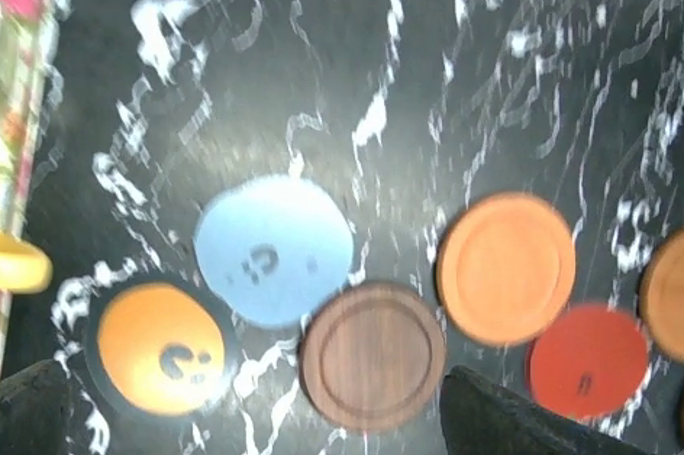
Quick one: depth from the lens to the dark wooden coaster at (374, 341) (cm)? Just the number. 36.7
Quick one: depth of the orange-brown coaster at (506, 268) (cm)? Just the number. 37.5
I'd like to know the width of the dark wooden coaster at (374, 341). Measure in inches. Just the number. 3.5
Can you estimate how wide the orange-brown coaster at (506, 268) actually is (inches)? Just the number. 3.6
